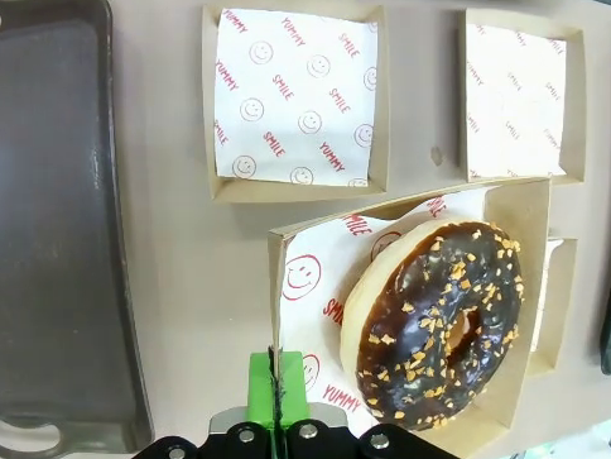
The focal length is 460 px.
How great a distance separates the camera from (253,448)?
93 mm

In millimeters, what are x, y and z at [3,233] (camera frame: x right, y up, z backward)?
(-248, -2, -319)

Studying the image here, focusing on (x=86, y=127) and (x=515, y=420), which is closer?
(x=86, y=127)

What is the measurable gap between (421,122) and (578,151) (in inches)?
6.45

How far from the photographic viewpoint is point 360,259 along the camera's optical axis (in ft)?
0.539

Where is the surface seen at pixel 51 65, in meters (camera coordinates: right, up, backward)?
(-0.194, 0.128, -0.299)

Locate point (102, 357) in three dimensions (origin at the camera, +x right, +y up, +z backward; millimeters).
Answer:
(-175, -110, -359)

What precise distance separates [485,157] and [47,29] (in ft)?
1.241

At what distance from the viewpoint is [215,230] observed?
0.357 meters

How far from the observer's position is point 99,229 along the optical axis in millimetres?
334

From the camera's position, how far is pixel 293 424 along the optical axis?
10.3 cm

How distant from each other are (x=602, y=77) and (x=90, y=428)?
24.25 inches

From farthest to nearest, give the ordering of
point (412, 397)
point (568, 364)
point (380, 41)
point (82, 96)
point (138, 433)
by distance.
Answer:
point (568, 364), point (138, 433), point (380, 41), point (82, 96), point (412, 397)

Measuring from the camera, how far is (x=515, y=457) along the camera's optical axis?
2.182 feet

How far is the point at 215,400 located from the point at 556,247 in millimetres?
361

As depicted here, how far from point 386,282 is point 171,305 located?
25.7 centimetres

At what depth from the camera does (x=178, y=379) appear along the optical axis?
1.251 feet

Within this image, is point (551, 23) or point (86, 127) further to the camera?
point (551, 23)

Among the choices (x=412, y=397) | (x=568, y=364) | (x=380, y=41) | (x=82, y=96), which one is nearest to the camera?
(x=412, y=397)

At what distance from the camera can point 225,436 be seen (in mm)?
98

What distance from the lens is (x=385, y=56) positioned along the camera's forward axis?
33.9 centimetres

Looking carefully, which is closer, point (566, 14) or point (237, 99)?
point (237, 99)
